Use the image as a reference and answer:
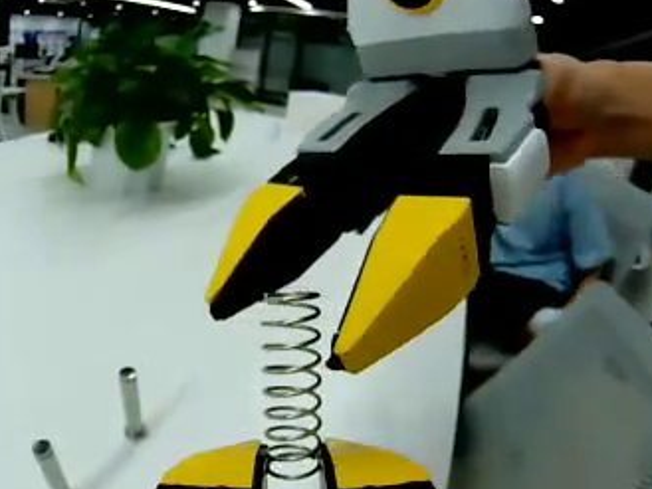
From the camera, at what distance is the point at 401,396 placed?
34.6cm

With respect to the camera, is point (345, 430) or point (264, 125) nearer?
point (345, 430)

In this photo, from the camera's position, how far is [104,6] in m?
4.868

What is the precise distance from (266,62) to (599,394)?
5912 mm

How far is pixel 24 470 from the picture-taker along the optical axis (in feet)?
0.624

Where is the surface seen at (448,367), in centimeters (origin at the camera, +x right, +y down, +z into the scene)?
(12.5, 12.2, 39.7)

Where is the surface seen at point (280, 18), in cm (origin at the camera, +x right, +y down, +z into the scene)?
(-56.7, -313.4, 521.2)

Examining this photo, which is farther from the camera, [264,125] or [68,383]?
[264,125]

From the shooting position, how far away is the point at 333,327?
0.425 metres

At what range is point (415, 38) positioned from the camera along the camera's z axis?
0.156 meters

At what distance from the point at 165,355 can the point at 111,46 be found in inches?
20.23

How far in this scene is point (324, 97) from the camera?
1.506 meters

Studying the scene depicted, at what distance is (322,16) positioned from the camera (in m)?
5.264

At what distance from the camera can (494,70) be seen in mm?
151

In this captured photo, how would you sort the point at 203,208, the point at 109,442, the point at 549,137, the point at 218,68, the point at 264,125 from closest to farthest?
the point at 549,137 < the point at 109,442 < the point at 218,68 < the point at 203,208 < the point at 264,125

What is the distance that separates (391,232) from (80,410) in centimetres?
27.4

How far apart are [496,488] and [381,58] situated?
0.913 feet
